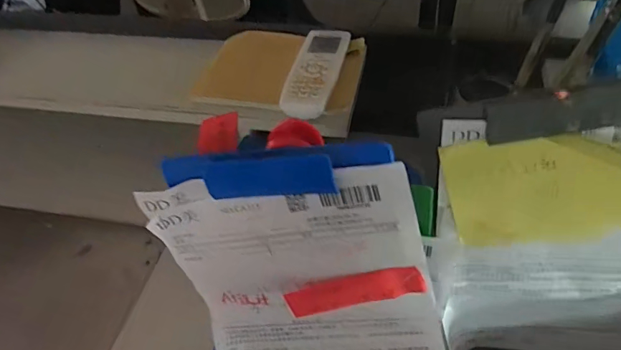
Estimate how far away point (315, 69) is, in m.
0.481
